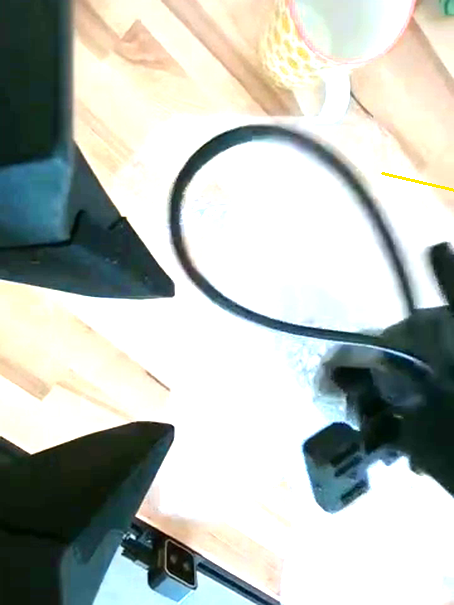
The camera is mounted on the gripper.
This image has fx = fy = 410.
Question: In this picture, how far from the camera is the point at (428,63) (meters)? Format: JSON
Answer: {"result_m": 0.386}

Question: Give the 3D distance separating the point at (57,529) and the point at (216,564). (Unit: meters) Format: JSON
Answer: {"result_m": 0.488}

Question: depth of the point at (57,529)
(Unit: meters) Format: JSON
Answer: {"result_m": 0.058}

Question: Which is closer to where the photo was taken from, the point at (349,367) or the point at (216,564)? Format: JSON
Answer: {"result": "point at (349,367)"}

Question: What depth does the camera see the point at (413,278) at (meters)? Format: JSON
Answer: {"result_m": 0.431}

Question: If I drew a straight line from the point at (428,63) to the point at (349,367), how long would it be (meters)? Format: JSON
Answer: {"result_m": 0.288}

